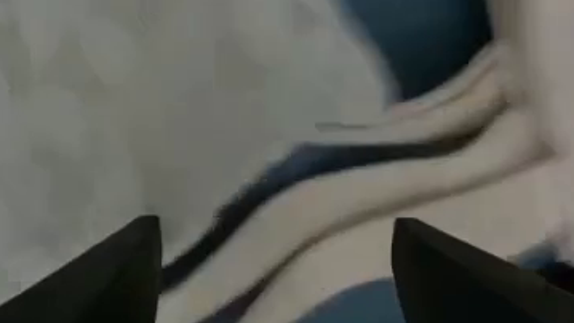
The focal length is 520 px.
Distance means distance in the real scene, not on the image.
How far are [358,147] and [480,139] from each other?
0.115 ft

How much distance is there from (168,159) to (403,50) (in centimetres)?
7.6

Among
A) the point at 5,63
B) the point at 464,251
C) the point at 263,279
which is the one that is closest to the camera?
the point at 464,251

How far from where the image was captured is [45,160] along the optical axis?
0.460 feet

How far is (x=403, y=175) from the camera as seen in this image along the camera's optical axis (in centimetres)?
15.9

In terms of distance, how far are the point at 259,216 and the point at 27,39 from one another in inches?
3.41

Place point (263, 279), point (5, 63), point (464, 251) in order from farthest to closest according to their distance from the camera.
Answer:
point (263, 279) > point (5, 63) > point (464, 251)

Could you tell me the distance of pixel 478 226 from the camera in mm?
167

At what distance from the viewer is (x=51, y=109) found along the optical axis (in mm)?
134

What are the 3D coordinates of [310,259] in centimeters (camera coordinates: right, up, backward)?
(0.7, -3.2, -17.0)

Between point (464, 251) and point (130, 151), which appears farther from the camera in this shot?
point (130, 151)

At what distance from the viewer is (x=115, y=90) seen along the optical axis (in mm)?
137

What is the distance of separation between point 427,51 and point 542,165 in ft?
0.16

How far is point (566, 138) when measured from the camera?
154mm

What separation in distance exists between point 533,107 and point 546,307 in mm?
90

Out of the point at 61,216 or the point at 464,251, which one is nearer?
the point at 464,251

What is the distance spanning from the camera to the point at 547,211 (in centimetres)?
16.6

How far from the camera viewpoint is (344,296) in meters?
0.19

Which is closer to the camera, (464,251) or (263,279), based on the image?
(464,251)

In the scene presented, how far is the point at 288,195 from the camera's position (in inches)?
6.59

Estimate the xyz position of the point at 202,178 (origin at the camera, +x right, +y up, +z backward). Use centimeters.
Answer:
(-2.6, -0.5, -15.7)

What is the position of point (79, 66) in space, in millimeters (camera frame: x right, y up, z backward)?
(-54, 25, -131)

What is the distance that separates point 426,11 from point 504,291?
0.318 feet
